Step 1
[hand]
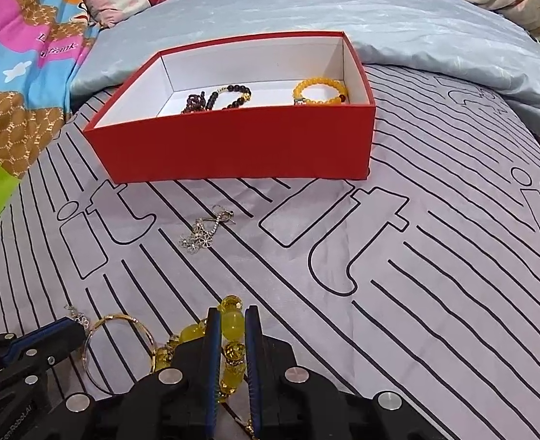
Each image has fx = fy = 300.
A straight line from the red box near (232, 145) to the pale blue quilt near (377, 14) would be 47.5 centimetres long.
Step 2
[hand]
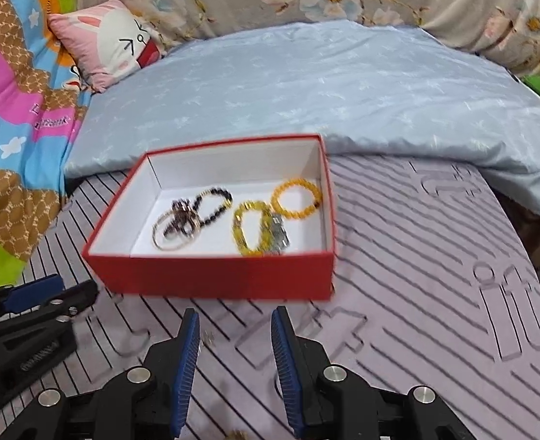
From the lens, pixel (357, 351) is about 22.0 centimetres away.
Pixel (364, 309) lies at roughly 24.6 centimetres from the camera.
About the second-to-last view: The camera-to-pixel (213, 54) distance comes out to 32.5 centimetres.
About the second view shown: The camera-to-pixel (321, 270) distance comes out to 22.7 centimetres.
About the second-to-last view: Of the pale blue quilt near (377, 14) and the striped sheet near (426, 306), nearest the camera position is the striped sheet.
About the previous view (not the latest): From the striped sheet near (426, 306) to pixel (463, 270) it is 4.0 centimetres.
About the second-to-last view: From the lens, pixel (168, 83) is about 35.4 centimetres away.
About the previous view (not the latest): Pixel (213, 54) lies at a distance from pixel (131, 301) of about 29.7 centimetres.
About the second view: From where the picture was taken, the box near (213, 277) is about 24.3 centimetres away.
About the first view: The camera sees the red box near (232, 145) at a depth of 21.4 centimetres.
